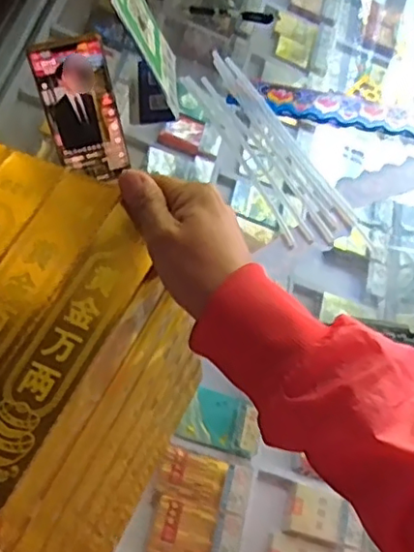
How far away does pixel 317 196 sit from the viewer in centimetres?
69.1

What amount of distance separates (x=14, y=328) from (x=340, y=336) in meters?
0.179

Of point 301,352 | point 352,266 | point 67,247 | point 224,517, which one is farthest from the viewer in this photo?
point 352,266

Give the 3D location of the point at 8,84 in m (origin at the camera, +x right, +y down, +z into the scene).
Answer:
(-0.267, -0.255, 0.849)

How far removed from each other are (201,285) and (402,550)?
17.3cm

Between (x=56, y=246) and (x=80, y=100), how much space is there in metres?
0.322

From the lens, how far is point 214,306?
329 mm

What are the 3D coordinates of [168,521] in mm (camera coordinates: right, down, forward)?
(-41, 264, 637)

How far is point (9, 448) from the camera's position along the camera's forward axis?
30.4 cm

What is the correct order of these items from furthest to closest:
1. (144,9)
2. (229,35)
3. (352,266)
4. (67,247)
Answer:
1. (229,35)
2. (352,266)
3. (144,9)
4. (67,247)

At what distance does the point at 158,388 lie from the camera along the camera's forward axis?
0.463 metres

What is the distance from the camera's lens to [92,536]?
430 mm

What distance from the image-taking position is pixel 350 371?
12.06 inches

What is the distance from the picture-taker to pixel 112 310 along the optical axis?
0.346 m

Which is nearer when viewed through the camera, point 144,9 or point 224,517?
point 224,517

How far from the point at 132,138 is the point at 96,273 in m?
0.513

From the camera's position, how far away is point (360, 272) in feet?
2.811

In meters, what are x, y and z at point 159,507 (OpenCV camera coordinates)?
(-0.052, 0.251, 0.643)

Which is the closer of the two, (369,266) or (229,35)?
(369,266)

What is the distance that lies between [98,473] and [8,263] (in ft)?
0.495

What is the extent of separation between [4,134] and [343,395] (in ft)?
2.140

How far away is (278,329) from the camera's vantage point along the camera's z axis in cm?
31.6
